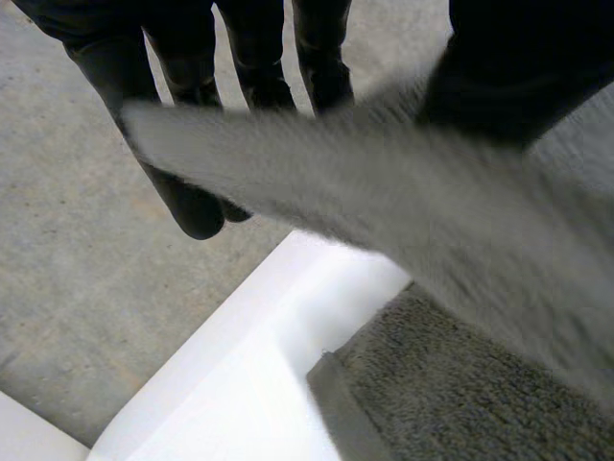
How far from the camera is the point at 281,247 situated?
47.8cm

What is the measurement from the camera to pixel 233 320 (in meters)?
0.405

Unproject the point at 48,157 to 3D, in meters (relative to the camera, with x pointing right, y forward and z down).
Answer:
(-0.292, 0.420, -0.086)

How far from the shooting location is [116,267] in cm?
45.1

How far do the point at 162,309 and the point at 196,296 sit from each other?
43mm

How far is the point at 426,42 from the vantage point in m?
0.534

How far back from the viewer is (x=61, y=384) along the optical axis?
44.7 centimetres

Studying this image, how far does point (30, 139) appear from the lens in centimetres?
41.4

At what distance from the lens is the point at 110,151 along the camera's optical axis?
43.7 cm

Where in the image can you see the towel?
(383, 192)

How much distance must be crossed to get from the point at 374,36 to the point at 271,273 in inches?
13.83

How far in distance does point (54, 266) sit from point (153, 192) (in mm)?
141

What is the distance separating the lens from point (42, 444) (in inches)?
15.92

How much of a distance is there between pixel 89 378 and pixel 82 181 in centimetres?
23.9

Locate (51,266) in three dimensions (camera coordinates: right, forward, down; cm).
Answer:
(-29.7, 43.2, 3.8)
